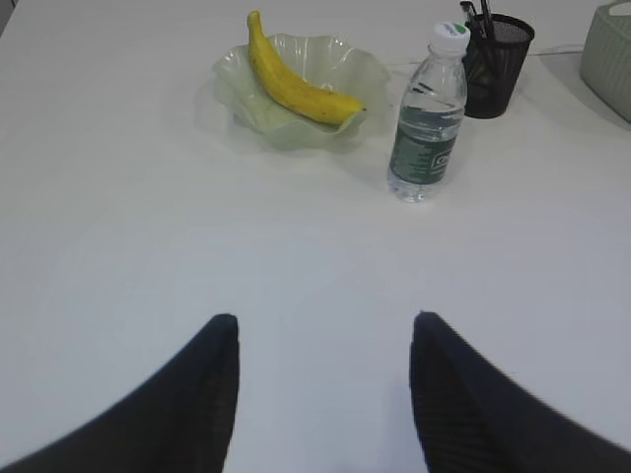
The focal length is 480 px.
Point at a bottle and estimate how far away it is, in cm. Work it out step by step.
Location: (435, 99)
Opposite edges: (413, 202), (449, 23)
Size in the image = sqrt((449 - 413)^2 + (202 - 23)^2) = 183 px
Actual size ≈ 17.9 cm
Distance = focal length * actual size / size in the image = 480 * 17.9 / 183 = 47.0 cm
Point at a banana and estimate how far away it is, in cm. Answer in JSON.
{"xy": [329, 107], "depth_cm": 57.4}
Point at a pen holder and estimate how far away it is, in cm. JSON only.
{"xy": [494, 61], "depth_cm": 58.5}
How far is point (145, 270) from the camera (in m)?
0.44
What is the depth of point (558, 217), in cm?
51.5
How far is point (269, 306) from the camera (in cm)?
42.0
